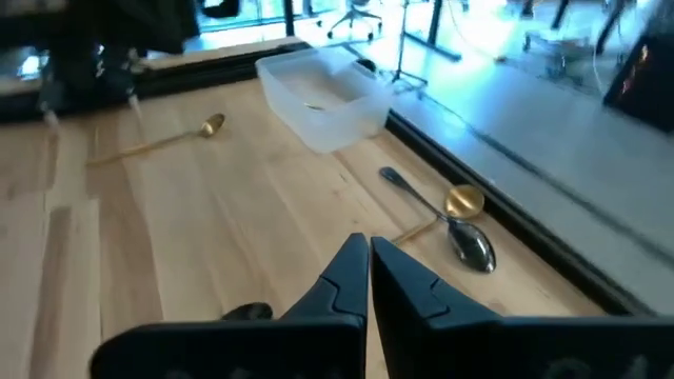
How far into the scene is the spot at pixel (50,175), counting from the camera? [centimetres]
39.9 centimetres.
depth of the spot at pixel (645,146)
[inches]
79.3 inches.
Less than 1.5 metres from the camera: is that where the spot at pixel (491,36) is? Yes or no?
No.
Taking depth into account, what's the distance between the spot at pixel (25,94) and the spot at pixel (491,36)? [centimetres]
367.1 centimetres.
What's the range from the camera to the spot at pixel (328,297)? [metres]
0.065 metres.
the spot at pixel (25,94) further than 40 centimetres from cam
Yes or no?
Yes.
